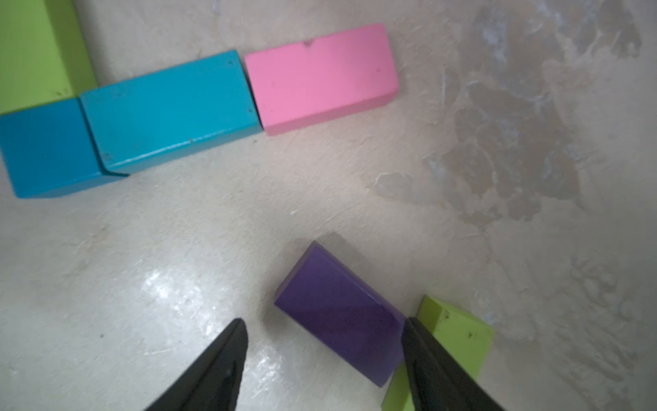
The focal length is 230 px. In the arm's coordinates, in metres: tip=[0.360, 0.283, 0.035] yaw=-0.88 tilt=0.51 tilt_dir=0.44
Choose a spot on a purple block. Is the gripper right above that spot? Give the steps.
Purple block: pixel (341, 316)
Going straight down, the gripper lands at: (324, 330)
Offset right in the image ≈ 0.007 m
Offset up in the image ≈ 0.006 m
Image right, in the arm's axes = (cos(yaw), sin(yaw)) = (cos(-0.88), sin(-0.88)) = (0.637, -0.771)
Image up, in the arm's axes = (-sin(yaw), cos(yaw)) = (0.771, 0.637)
Move = offset right × image right + offset up × image up = 0.007 × (0.637, -0.771) + 0.006 × (0.771, 0.637) = (0.009, -0.002) m
New position = tip + move = (0.360, 0.283) + (0.009, -0.002) = (0.369, 0.281) m
Distance to move = √(0.009² + (-0.002)²) = 0.009 m
Lined up (within 0.02 m)? 0.009 < 0.02, so yes
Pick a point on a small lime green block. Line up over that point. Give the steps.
Small lime green block: pixel (454, 330)
Going straight down, the gripper lands at: (324, 330)
Offset right in the image ≈ 0.061 m
Offset up in the image ≈ -0.002 m
Image right, in the arm's axes = (cos(yaw), sin(yaw)) = (cos(-0.88), sin(-0.88)) = (0.637, -0.771)
Image up, in the arm's axes = (-sin(yaw), cos(yaw)) = (0.771, 0.637)
Move = offset right × image right + offset up × image up = 0.061 × (0.637, -0.771) + (-0.002) × (0.771, 0.637) = (0.037, -0.048) m
New position = tip + move = (0.360, 0.283) + (0.037, -0.048) = (0.397, 0.235) m
Distance to move = √(0.037² + (-0.048)²) = 0.061 m
Lined up to begin with (within 0.02 m)? 0.061 ≥ 0.02, so no
